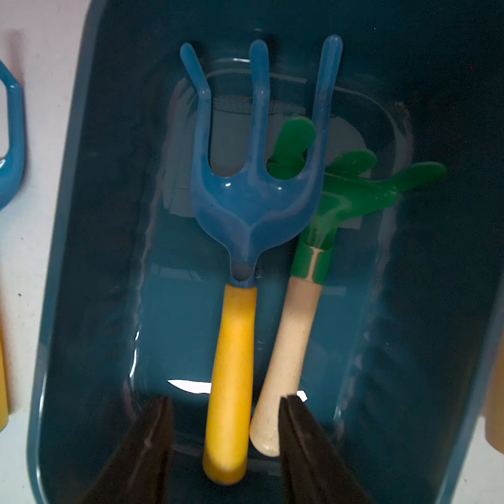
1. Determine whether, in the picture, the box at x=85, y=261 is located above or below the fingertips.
Above.
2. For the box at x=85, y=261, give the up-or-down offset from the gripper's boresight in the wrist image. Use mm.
27 mm up.
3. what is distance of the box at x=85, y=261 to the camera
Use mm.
Approximately 128 mm.
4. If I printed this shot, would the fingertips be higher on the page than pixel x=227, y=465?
Yes.
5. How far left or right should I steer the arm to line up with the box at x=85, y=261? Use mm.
67 mm left.
